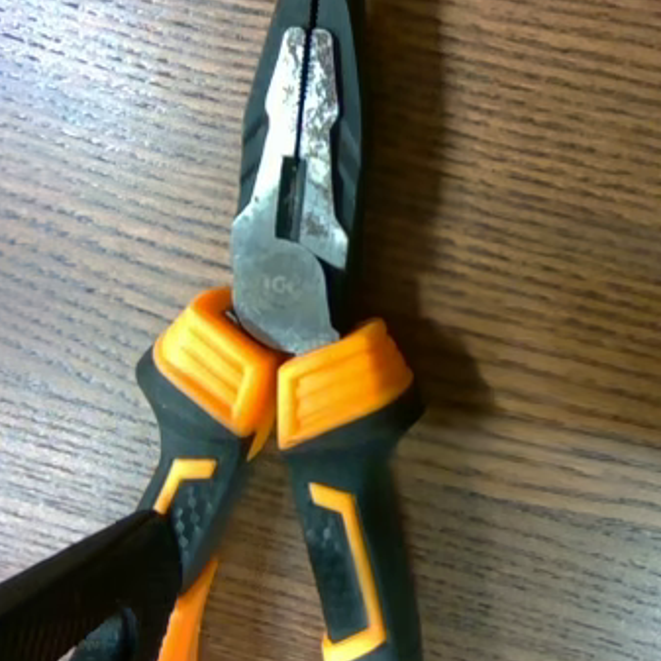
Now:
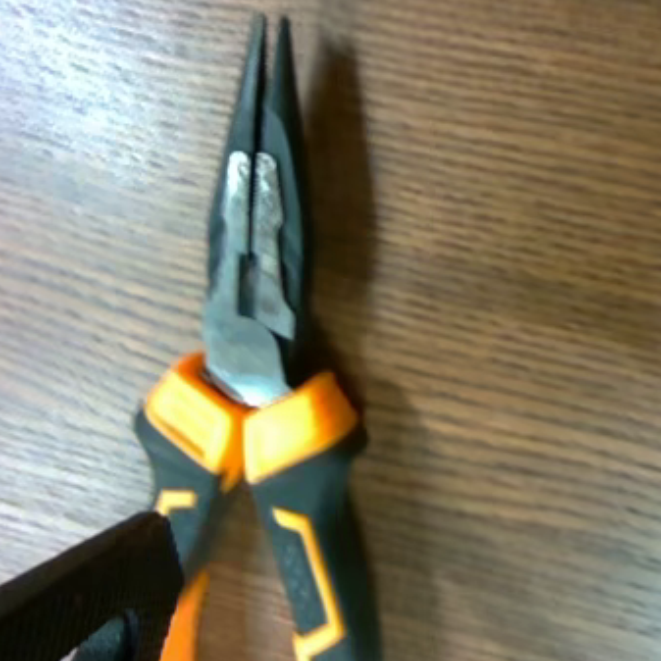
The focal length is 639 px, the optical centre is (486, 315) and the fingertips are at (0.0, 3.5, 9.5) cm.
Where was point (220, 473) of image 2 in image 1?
[247, 435]
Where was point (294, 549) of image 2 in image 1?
[331, 533]
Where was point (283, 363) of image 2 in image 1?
[329, 301]
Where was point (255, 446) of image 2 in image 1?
[291, 402]
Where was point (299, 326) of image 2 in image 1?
[351, 256]
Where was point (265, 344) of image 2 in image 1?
[310, 274]
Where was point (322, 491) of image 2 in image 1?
[368, 464]
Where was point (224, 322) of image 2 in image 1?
[258, 246]
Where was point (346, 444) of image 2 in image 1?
[398, 407]
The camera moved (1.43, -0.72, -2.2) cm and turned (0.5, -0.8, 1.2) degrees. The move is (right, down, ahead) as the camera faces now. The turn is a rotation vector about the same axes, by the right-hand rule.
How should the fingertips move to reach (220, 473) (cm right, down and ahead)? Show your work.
Match in image 1: (247, 435)
Lens distortion: small
Without the rotation = (247, 435) rotated by (-0.5, 0.8, -1.2) degrees = (259, 445)
Parallax in x = 259 − 220 = 39 px
Pixels from centre = 259 − 486 = -227 px
Depth = (focal length × move right − pixels from centre × move ahead) ÷ parallax = (639 × 1.43 − (-227) × (-2.2)) ÷ 39 = (913.77 − 499.4) ÷ 39 = 414.37 ÷ 39 = 10.6 cm
Right of the camera = (x − centre x) × depth ÷ focal length = (220 − 486) × 10.6 ÷ 639 = -4.4 cm
Down from the camera = (y − centre y) × depth ÷ focal length = (473 − 315) × 10.6 ÷ 639 = 2.6 cm
From the fingertips = (right, down, depth) − fingertips = (-4.4, 2.6, 10.6) − (0.0, 3.5, 9.5) = (-4.4, -0.9, 1.1) cm
Between the fingers? maybe
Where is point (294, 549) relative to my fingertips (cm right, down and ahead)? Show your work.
Match in image 1: (331, 533)
Lens distortion: small
Without the rotation = (331, 533) rotated by (-0.5, 0.8, -1.2) degrees = (345, 542)
Parallax in x = 345 − 294 = 51 px
Pixels from centre = 345 − 486 = -141 px
Depth = (focal length × move right − pixels from centre × move ahead) ÷ parallax = (639 × 1.43 − (-141) × (-2.2)) ÷ 51 = (913.77 − 310.2) ÷ 51 = 603.57 ÷ 51 = 11.8 cm
Right of the camera = (x − centre x) × depth ÷ focal length = (294 − 486) × 11.8 ÷ 639 = -3.5 cm
Down from the camera = (y − centre y) × depth ÷ focal length = (549 − 315) × 11.8 ÷ 639 = 4.3 cm
From the fingertips = (right, down, depth) − fingertips = (-3.5, 4.3, 11.8) − (0.0, 3.5, 9.5) = (-3.5, 0.8, 2.3) cm
Between the fingers? no
